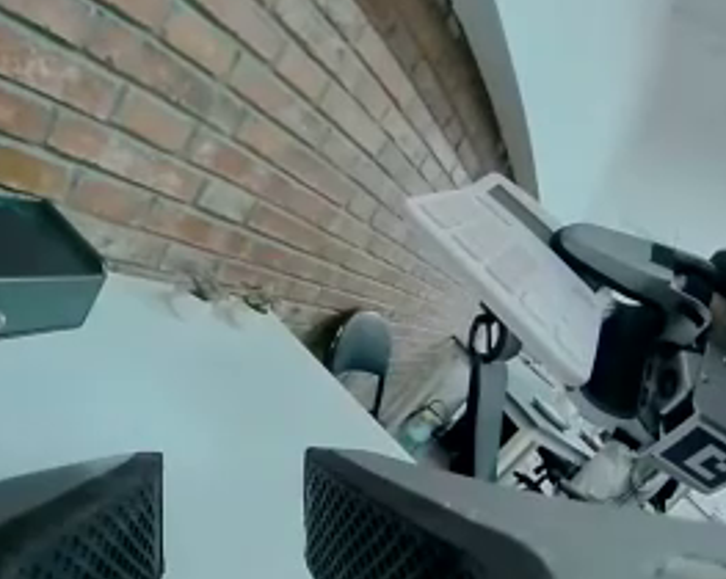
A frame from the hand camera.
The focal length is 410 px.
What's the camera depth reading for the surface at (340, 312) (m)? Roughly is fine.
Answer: 1.20 meters.
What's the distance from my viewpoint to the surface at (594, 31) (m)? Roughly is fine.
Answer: 1.09 meters.
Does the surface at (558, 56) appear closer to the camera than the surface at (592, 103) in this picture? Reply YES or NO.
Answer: YES.
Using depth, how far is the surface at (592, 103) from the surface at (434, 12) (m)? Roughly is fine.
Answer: 0.99 meters.
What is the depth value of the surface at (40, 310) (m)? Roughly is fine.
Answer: 0.31 meters.
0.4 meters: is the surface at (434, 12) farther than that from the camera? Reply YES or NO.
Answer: YES.
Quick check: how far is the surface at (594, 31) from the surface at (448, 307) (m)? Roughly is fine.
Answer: 1.29 meters.
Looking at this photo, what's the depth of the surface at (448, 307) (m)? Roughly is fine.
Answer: 2.04 meters.
